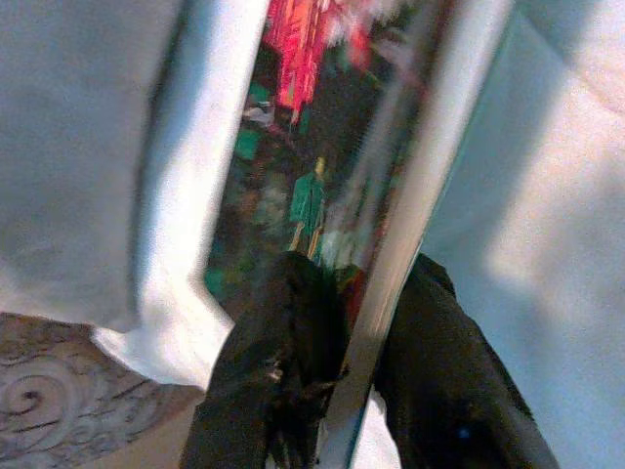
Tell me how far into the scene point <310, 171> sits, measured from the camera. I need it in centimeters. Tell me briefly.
Along the camera's viewing axis, point <310, 171> is 12.5 cm out.
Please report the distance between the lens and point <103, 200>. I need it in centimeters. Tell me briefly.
The image puts point <103, 200> at a depth of 22.9 cm.
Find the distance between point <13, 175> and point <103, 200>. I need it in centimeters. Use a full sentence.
The real-world distance between point <13, 175> and point <103, 200> is approximately 4.5 cm.
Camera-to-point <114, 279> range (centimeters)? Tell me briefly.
From the lens, point <114, 279> is about 25.8 cm away.
